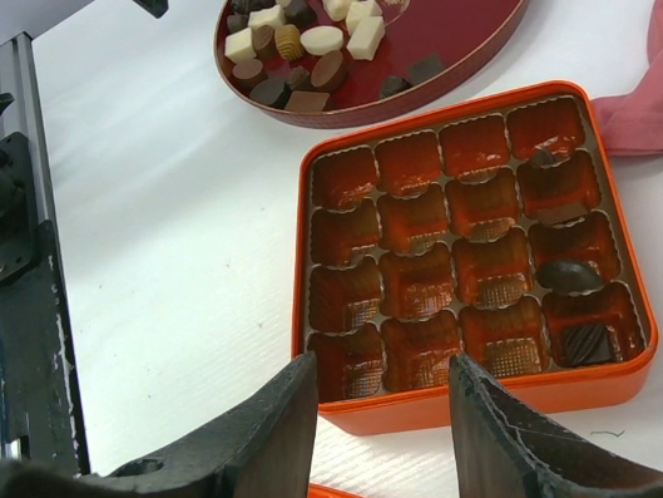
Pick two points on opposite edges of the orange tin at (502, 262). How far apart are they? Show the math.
True size: about 18.4 cm
Edge pixels: (293, 315), (627, 231)
Size in pixels = sqrt((627 - 293)^2 + (315 - 231)^2) = 344 px
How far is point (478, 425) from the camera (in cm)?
9.7
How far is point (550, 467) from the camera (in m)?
0.074
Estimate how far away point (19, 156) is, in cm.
56.1
